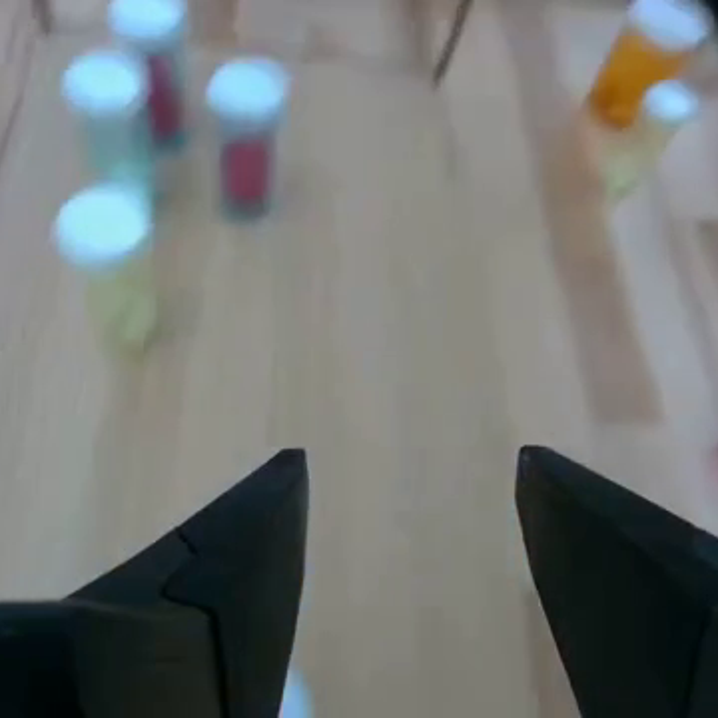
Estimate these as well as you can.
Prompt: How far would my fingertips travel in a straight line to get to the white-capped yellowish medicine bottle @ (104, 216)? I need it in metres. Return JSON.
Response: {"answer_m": 0.136}

